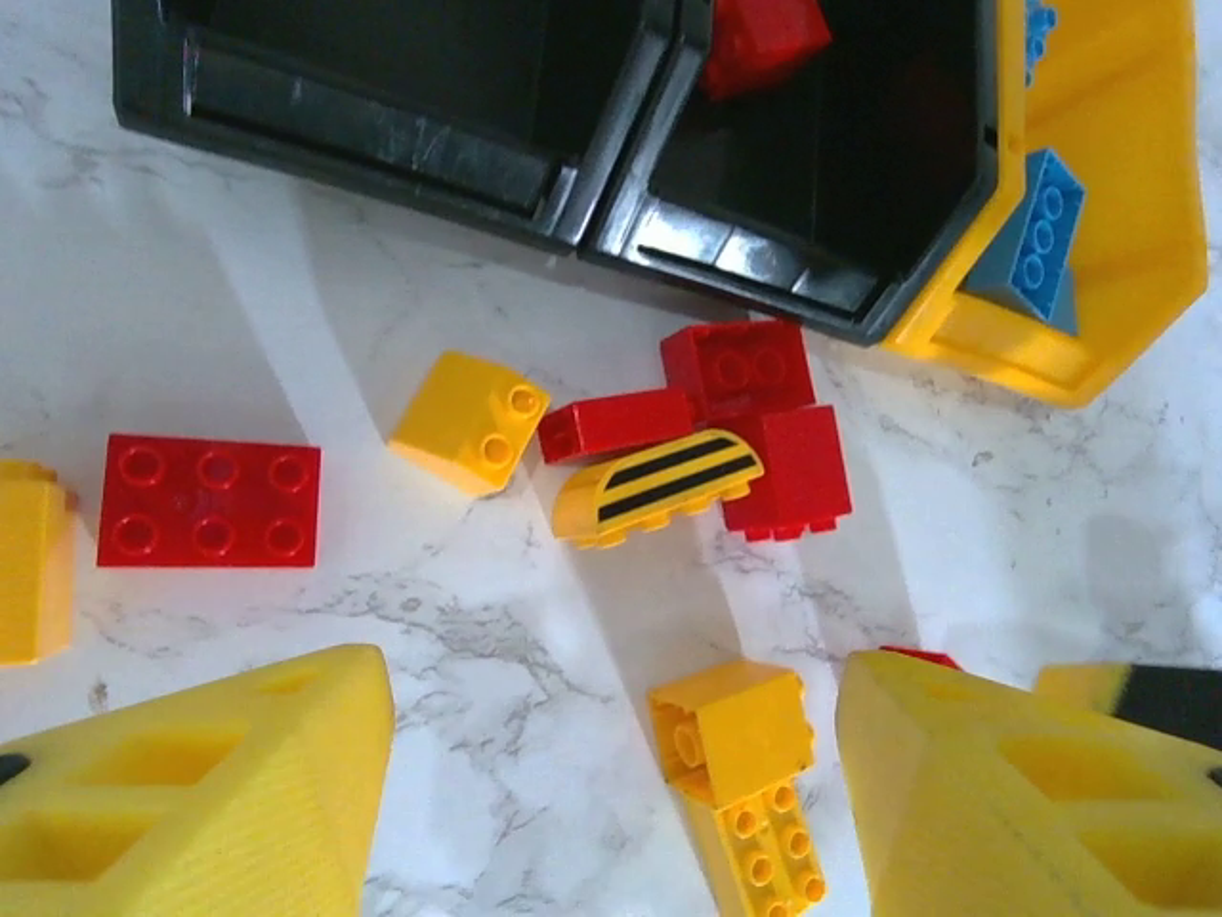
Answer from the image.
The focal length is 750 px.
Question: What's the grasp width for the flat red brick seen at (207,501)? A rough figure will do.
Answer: 3 cm

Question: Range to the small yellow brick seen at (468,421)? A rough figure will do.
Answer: 20 cm

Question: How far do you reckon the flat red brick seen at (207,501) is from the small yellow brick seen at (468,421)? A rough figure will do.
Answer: 7 cm

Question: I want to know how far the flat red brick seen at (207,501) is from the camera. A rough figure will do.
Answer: 18 cm

